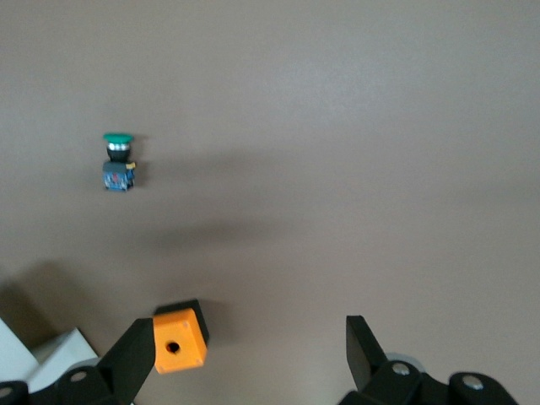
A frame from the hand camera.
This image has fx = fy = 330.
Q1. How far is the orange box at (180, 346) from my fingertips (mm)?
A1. 370

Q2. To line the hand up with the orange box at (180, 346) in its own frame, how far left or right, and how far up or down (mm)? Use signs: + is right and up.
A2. (-121, -186)

